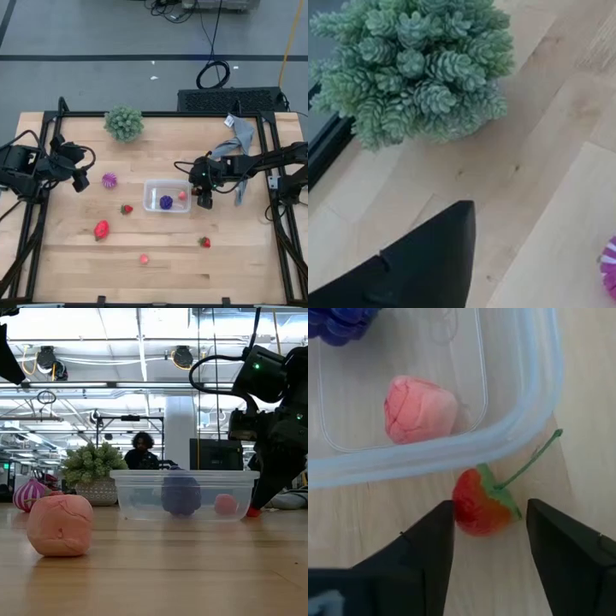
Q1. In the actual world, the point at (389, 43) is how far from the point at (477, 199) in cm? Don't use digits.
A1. fourteen centimetres

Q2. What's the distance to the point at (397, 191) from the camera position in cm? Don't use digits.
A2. thirty-eight centimetres

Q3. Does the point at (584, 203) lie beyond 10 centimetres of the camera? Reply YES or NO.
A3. YES

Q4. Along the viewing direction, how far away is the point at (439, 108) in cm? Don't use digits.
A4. twenty-eight centimetres

